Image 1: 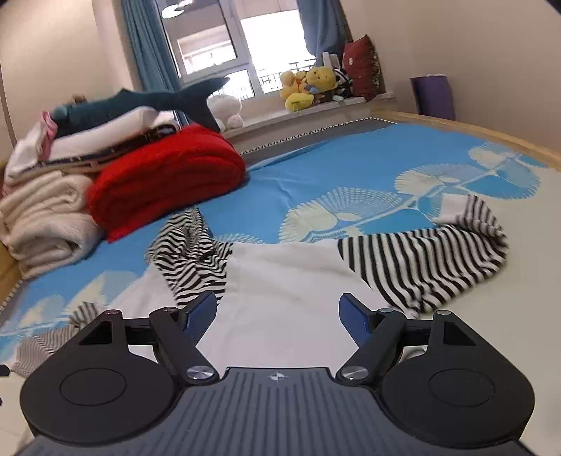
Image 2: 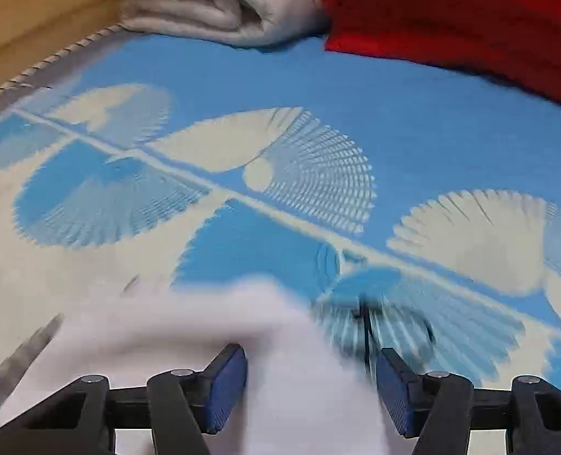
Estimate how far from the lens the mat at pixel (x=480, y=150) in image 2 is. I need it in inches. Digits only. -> 16.8
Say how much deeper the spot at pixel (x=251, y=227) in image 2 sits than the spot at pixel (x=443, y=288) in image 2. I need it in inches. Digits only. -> 2.7
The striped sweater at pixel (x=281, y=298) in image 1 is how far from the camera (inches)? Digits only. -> 14.6
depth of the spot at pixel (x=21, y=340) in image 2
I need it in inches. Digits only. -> 11.3
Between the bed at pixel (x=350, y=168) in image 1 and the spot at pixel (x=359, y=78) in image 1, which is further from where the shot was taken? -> spot at pixel (x=359, y=78) in image 1
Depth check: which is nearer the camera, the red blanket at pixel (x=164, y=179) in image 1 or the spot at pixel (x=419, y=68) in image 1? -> red blanket at pixel (x=164, y=179) in image 1
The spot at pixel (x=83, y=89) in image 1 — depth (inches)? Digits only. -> 39.7
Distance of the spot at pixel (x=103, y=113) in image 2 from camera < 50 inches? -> Yes
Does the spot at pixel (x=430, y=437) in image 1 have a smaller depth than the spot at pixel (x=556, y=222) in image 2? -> Yes
